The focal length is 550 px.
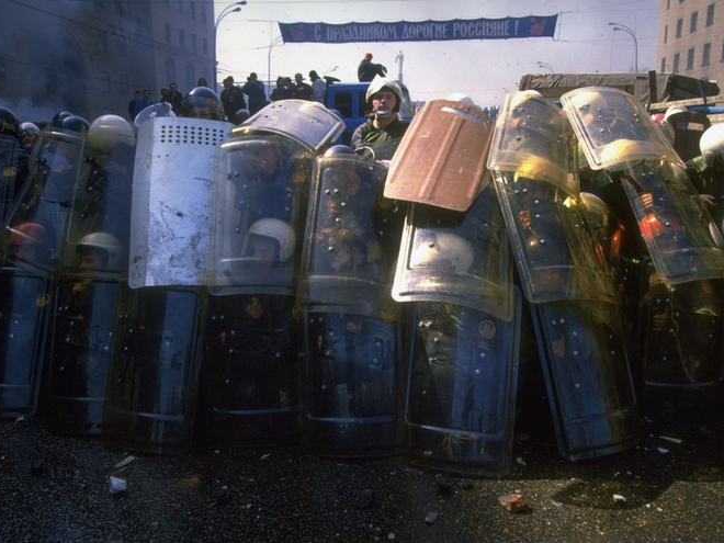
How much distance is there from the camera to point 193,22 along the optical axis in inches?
396

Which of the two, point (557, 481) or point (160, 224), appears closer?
point (557, 481)

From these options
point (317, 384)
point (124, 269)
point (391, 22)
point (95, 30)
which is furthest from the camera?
point (95, 30)

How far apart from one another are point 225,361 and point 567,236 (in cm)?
160

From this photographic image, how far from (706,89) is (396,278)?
25.4 ft

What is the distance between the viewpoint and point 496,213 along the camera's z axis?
253cm

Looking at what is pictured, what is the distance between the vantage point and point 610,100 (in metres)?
3.00

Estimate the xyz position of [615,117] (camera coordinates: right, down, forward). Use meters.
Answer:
(1.33, -0.80, 2.86)

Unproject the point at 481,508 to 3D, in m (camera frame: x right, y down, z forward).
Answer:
(0.43, 0.85, 1.99)

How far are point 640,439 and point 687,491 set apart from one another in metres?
0.32

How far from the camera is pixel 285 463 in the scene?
2.35 meters

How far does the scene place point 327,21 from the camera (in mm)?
3747

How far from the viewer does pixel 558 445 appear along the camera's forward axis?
2.27 m

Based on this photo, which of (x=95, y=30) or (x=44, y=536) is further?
(x=95, y=30)

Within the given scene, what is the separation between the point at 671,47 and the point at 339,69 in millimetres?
2783

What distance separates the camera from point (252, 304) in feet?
8.14

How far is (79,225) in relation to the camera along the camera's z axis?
2.95 m

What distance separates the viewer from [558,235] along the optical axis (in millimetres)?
2400

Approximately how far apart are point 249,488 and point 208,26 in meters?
7.61

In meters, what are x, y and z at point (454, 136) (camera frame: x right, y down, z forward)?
(0.47, -0.68, 2.80)

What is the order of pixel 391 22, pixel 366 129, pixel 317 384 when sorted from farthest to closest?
pixel 366 129 → pixel 391 22 → pixel 317 384

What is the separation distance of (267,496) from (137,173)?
1.67 metres
